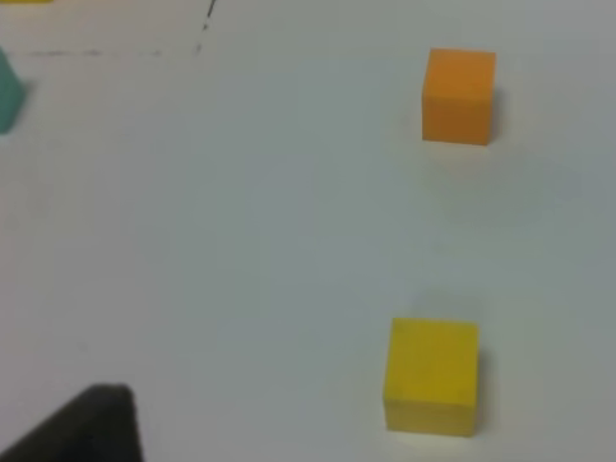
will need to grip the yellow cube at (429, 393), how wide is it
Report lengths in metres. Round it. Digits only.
0.03
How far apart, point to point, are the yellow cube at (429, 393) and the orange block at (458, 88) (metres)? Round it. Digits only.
0.16
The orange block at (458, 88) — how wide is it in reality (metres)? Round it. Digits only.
0.03
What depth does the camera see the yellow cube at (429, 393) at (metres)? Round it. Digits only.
0.28
